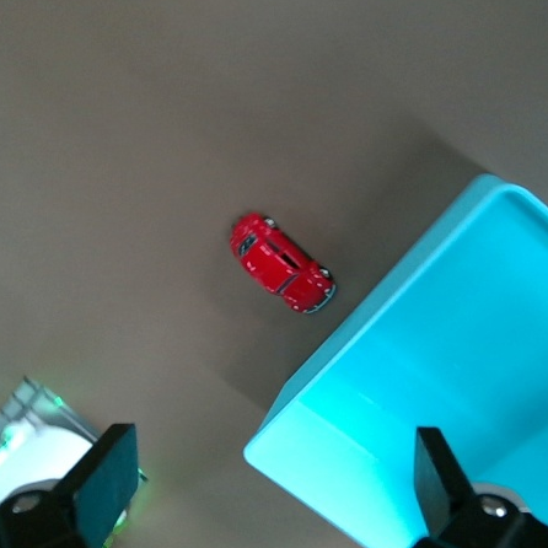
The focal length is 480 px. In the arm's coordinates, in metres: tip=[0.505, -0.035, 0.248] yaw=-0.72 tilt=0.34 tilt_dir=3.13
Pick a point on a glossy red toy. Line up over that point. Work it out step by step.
Glossy red toy: pixel (290, 274)
Spot straight below the gripper: (374, 239)
Error right in the picture ≈ -0.065 m
Error up in the picture ≈ -0.028 m
Picture right, in the arm's axes = (cos(yaw), sin(yaw)) = (cos(-0.72), sin(-0.72)) = (0.752, -0.659)
Picture up, in the arm's axes = (-sin(yaw), cos(yaw)) = (0.659, 0.752)
Move = error right × picture right + error up × picture up = -0.065 × (0.752, -0.659) + (-0.028) × (0.659, 0.752) = (-0.067, 0.022) m
Goal = tip + move = (0.505, -0.035) + (-0.067, 0.022) = (0.438, -0.013) m
Length of the move = √((-0.067)² + 0.022²) = 0.071 m
Lined up already (within 0.02 m)? 0.071 ≥ 0.02, so no
